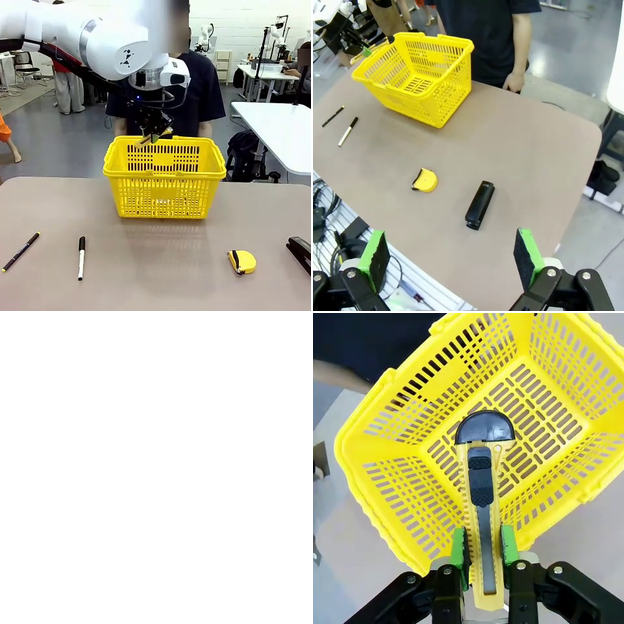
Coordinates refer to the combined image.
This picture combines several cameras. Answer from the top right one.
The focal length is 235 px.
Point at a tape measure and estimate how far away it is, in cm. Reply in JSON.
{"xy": [425, 180], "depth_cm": 62.7}
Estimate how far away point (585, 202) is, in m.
1.369
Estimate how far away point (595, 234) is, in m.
1.249
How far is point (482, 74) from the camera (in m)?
1.011
